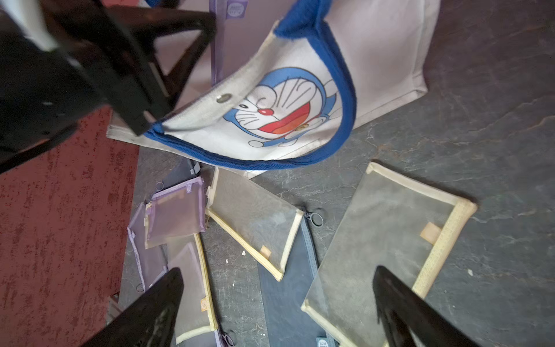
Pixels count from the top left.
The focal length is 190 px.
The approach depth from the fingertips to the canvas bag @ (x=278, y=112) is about 15.4 cm.
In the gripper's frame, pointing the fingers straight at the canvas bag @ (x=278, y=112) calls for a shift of 0.3 cm right and 4.5 cm up.
